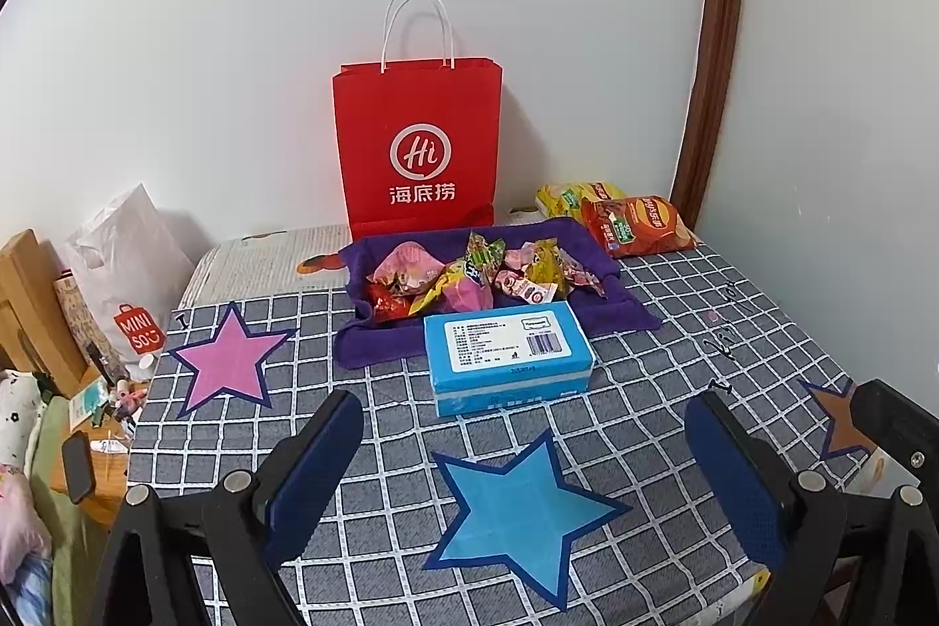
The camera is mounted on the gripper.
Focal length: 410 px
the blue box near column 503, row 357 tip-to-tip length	15.5 centimeters
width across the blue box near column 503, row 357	9.9 centimeters
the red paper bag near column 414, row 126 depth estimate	50.7 centimeters
